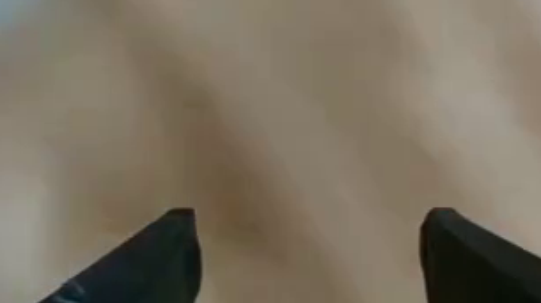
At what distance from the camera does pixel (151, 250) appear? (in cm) 8.6 centimeters
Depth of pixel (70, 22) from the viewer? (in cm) 24.6 centimeters
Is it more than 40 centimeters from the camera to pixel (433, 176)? no
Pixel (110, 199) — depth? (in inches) 9.8 inches
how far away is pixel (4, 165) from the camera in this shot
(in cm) 23.9 centimeters
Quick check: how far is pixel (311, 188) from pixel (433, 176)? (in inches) 2.5 inches
